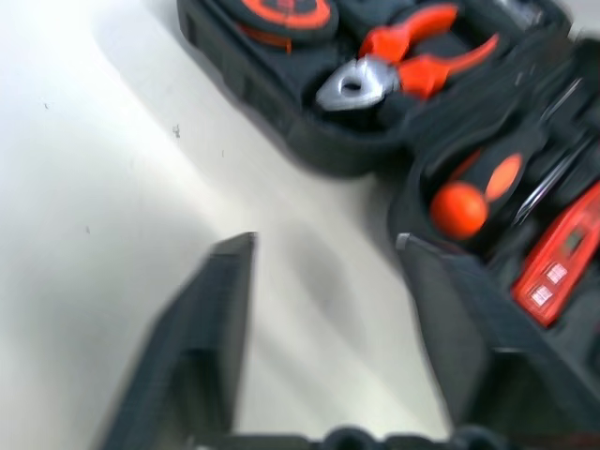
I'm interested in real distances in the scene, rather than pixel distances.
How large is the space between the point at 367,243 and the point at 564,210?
7.9cm

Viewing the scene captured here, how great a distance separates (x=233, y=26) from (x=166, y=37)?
0.049m

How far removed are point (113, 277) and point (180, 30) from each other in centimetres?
12.4

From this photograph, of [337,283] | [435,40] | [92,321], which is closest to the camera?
[92,321]

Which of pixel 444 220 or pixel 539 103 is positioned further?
pixel 539 103

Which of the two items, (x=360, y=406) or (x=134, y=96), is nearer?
(x=360, y=406)

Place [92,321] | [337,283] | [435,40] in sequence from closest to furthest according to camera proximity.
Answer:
1. [92,321]
2. [337,283]
3. [435,40]

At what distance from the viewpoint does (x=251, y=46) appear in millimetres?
141

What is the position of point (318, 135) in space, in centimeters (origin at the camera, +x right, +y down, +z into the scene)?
(0.7, -3.3, 13.3)

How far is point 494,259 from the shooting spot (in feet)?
0.428

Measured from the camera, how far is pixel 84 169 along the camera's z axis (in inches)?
5.32

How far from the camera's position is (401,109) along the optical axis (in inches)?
5.45

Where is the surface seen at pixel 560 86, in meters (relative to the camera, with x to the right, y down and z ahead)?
(0.129, -0.069, 0.181)

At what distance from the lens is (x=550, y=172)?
149 mm

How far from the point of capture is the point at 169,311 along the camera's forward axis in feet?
0.224

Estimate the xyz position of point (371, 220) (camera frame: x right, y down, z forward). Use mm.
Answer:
(30, -2, 155)

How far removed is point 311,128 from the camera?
133mm

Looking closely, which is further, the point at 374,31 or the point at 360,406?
the point at 374,31

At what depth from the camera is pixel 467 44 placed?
0.183 meters

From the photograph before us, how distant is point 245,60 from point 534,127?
0.123 m

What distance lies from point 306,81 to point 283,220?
5.4cm

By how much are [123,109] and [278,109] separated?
0.214ft

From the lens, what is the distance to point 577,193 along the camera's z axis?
14.7 centimetres
